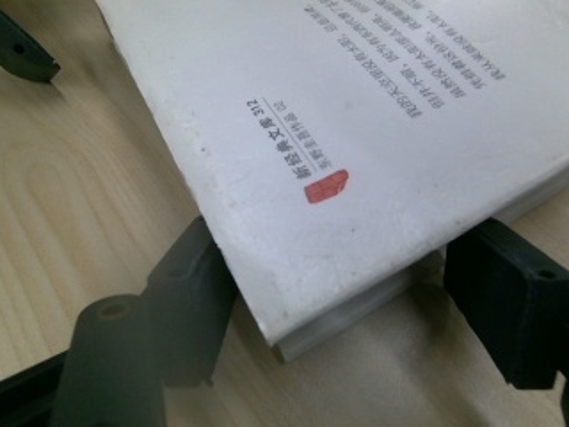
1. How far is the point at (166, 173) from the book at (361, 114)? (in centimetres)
around 7.3 cm
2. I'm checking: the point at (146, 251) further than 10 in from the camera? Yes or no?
no
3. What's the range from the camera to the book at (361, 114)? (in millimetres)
around 83 mm
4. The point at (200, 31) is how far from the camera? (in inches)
around 4.0 in
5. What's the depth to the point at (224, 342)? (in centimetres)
around 10.1 cm
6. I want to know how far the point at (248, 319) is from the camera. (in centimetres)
around 9.6 cm
